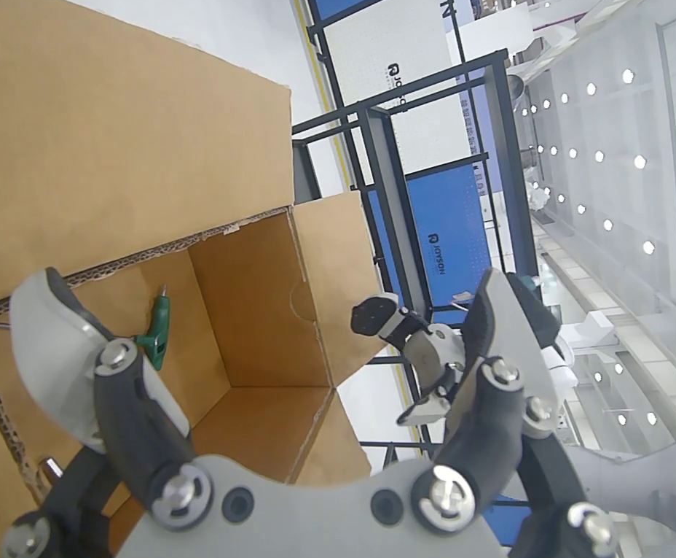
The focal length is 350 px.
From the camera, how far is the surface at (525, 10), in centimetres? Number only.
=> 401.7
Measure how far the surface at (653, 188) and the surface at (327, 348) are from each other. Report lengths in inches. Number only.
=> 235.4
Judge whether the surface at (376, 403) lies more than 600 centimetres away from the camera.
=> No.
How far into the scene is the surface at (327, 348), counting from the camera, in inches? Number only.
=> 16.7
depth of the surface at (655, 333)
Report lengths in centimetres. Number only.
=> 474.3
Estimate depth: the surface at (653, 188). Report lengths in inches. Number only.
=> 178.6
